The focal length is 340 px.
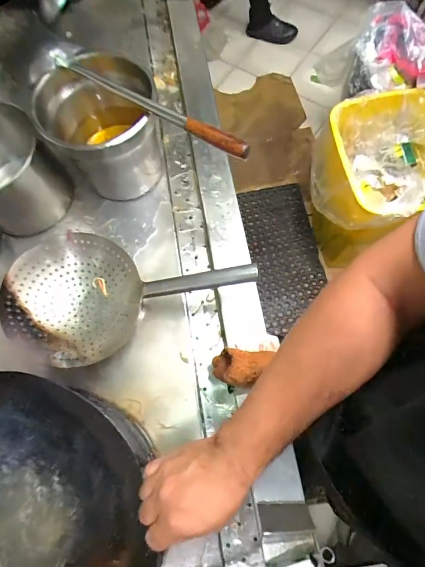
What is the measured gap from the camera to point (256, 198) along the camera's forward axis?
172.2cm

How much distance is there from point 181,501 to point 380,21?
168.6cm

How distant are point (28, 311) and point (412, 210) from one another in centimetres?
102.1

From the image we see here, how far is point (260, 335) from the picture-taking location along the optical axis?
0.649 m

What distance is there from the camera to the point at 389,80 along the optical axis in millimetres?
1282

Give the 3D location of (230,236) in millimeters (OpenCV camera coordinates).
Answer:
(40, -105, 744)

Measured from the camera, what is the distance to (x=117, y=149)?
0.643 metres

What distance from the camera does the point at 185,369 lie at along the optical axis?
0.674 meters

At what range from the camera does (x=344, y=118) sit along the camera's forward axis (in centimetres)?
112.8

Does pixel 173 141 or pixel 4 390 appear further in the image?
pixel 173 141

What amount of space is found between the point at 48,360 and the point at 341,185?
0.967 m

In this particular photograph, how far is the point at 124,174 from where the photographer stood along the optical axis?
72.4cm

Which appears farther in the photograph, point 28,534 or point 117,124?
point 117,124

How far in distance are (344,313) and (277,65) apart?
2675 millimetres

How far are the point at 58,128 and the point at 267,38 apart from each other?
83.57 inches

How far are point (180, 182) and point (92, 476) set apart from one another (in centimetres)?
64.0

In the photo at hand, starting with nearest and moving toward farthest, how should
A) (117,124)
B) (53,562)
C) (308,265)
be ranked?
(53,562), (117,124), (308,265)

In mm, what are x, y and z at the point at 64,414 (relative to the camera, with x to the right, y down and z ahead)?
(-251, 223, 568)

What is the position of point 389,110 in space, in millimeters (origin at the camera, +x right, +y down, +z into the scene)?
(600, -587, 1139)

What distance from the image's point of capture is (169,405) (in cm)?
65.8

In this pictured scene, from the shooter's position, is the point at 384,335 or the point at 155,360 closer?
the point at 384,335

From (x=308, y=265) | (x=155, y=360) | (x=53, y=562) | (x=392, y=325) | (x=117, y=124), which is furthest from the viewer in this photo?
(x=308, y=265)

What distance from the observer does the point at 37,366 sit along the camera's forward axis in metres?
0.594
